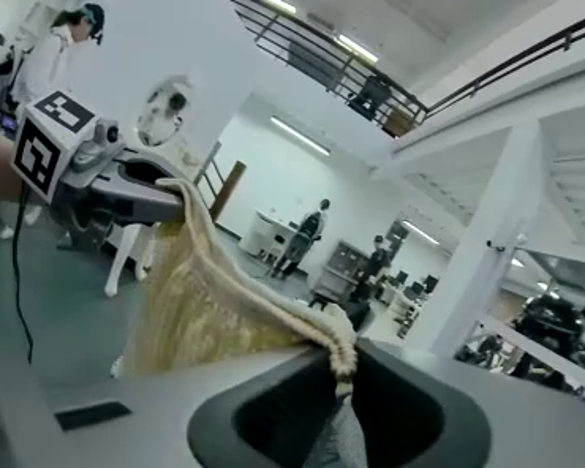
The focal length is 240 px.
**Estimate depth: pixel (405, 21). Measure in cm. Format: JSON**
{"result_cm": 356.0}

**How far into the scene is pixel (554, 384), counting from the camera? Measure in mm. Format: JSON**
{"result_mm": 706}

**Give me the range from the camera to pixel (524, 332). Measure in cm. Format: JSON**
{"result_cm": 68.8}

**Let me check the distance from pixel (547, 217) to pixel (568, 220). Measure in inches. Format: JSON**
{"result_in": 9.5}

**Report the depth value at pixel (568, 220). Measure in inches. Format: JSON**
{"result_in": 57.0}

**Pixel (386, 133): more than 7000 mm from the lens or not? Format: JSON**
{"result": false}

